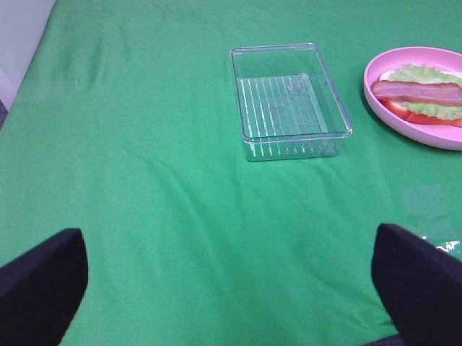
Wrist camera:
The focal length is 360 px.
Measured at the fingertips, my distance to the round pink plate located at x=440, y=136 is forty-two centimetres.
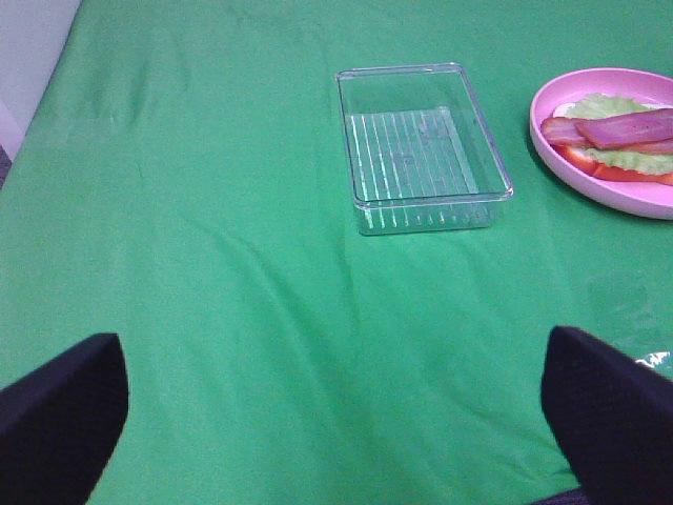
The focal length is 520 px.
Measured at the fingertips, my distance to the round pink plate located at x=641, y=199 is forty-two centimetres.
